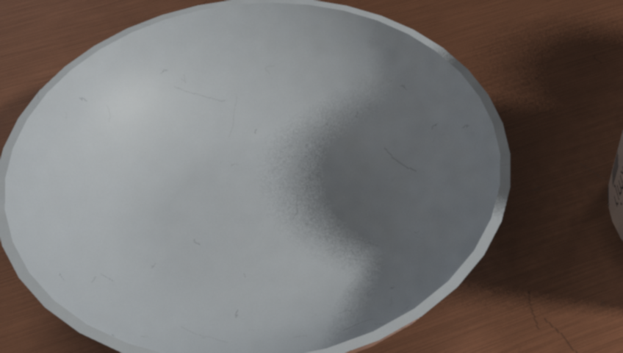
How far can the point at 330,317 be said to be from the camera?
288 mm

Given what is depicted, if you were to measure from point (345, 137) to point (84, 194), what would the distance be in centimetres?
9.1

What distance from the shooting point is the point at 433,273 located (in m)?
0.28

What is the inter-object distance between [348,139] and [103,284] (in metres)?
0.10

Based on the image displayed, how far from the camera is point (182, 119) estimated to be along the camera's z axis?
1.130 ft

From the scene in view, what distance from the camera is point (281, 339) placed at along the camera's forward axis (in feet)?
0.92

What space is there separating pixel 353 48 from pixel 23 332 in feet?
0.48

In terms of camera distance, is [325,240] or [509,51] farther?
[509,51]

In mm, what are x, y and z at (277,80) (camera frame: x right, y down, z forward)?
(-12, -35, 350)

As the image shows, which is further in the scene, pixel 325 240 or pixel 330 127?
pixel 330 127

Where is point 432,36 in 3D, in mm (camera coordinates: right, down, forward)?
(48, -56, 387)

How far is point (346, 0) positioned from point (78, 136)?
0.448 feet

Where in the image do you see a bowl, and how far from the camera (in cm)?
[253,181], 33.0 cm

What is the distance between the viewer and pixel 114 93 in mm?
335

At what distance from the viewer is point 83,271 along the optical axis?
293mm

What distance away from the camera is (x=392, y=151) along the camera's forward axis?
33.1 cm

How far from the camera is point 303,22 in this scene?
34.7cm
